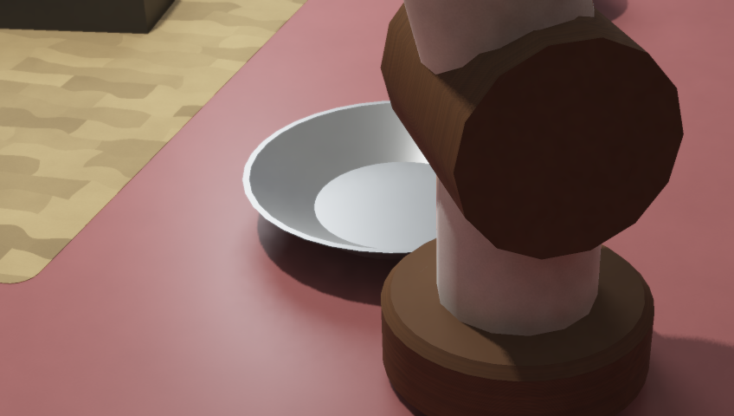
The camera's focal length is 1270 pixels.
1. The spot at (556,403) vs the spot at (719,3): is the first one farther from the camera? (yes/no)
no
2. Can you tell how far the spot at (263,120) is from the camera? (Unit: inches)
28.4 inches
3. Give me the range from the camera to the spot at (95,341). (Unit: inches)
21.4 inches
